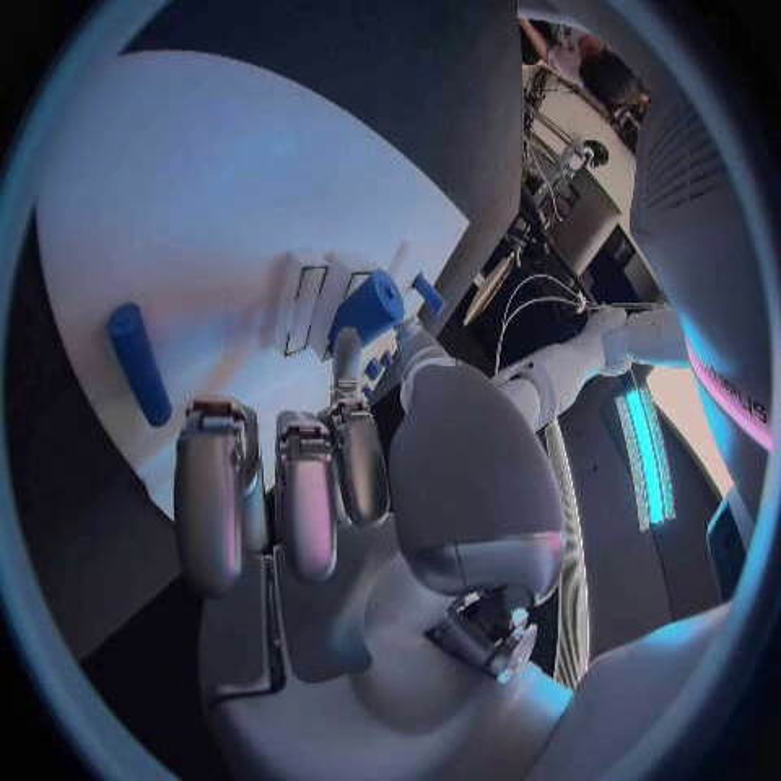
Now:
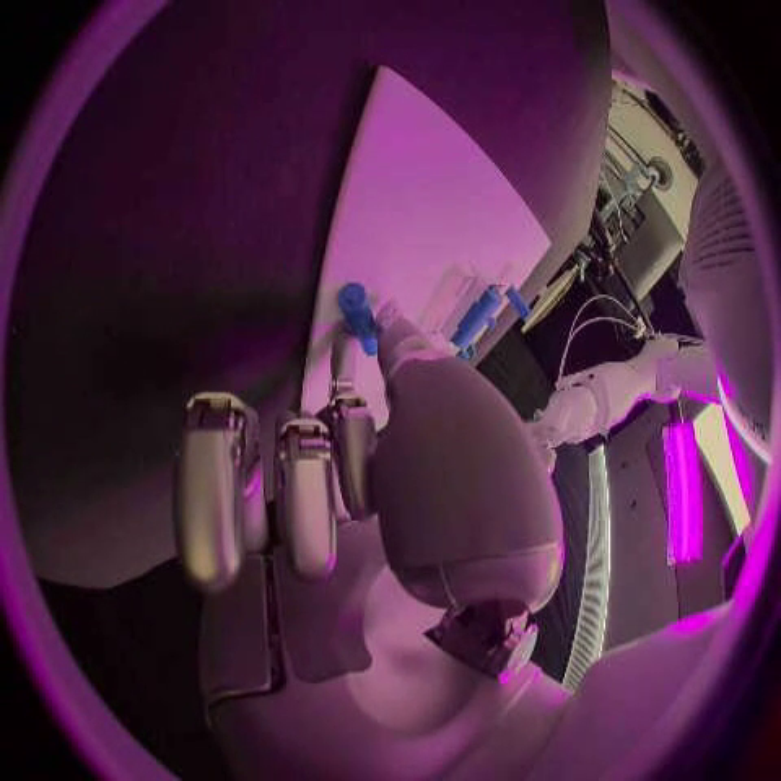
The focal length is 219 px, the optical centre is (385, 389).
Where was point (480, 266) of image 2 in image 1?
[343, 253]
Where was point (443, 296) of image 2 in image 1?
[283, 307]
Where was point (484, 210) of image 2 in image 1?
[305, 168]
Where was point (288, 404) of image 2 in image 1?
[128, 478]
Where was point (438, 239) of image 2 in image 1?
[223, 233]
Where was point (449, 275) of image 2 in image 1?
[283, 276]
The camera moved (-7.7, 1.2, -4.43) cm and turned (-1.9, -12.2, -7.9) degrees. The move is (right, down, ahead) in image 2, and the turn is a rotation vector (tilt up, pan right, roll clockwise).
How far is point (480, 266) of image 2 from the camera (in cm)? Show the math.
In image 1: (343, 253)
Lens distortion: too large to triangulate
Estimated depth ~ 17.9 cm
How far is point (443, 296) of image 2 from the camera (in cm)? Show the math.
In image 1: (283, 307)
Lens distortion: too large to triangulate
Estimated depth ~ 17.3 cm
